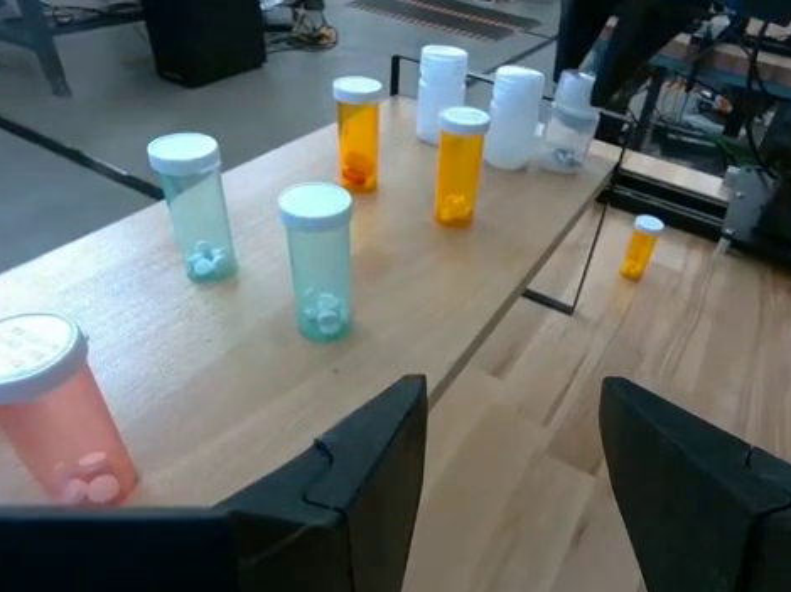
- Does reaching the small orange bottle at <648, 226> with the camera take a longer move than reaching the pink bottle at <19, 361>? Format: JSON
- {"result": "yes"}
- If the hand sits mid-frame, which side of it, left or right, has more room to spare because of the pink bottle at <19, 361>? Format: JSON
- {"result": "right"}
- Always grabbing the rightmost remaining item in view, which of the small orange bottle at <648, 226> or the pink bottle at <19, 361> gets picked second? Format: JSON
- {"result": "the pink bottle"}
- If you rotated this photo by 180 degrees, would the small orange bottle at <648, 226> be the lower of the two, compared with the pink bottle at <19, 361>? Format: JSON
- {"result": "yes"}
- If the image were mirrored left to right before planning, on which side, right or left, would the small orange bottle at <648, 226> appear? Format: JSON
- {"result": "left"}
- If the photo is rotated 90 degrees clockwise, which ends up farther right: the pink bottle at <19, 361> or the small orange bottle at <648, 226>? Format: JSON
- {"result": "the small orange bottle"}
